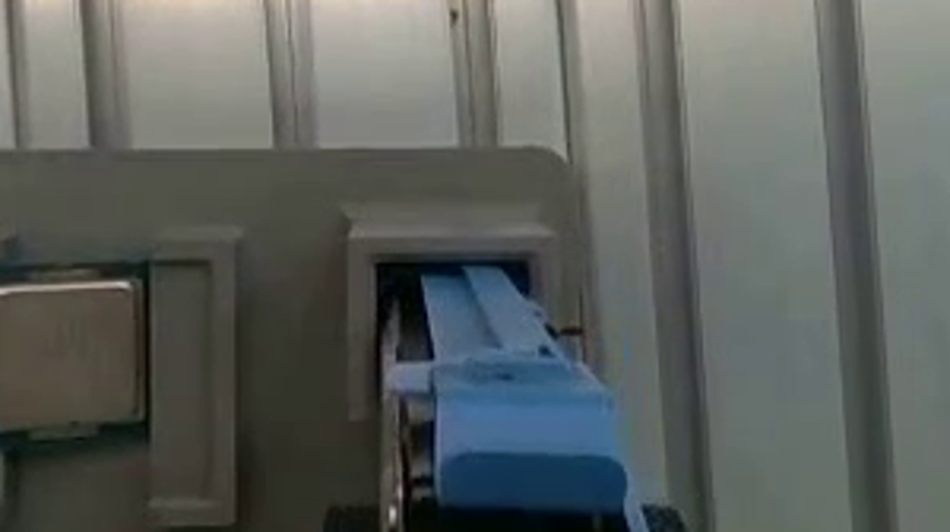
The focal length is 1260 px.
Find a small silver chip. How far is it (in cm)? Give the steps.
Position in the image: (58, 334)
Edge pixels: (61, 273), (61, 435)
Apparent size = 435 - 273 = 162 px
Actual size: about 3.2 cm
Distance from the camera = focal length * actual size / apparent size = 1260 * 3.2 / 162 = 24.9 cm
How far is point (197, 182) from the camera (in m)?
0.266
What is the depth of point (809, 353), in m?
0.274
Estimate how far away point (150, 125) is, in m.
0.273
